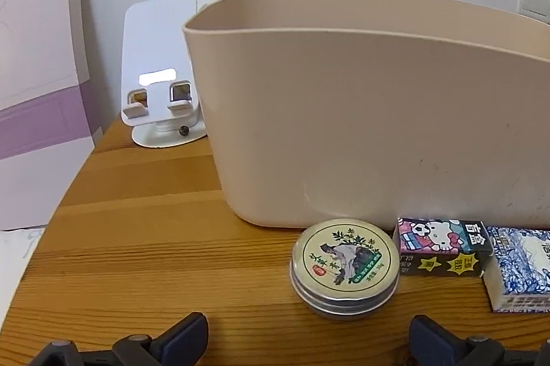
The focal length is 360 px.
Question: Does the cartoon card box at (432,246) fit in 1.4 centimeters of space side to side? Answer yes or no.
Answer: no

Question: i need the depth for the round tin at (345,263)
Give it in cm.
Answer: It's 16.8 centimeters away.

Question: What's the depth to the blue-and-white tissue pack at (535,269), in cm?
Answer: The camera is 16.0 centimeters from the blue-and-white tissue pack at (535,269).

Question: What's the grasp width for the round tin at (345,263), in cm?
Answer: Looks like 5.2 centimeters.

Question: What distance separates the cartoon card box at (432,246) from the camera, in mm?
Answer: Depth: 172 millimeters.

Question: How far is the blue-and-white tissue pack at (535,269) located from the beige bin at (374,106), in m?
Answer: About 0.119 meters, straight-line.

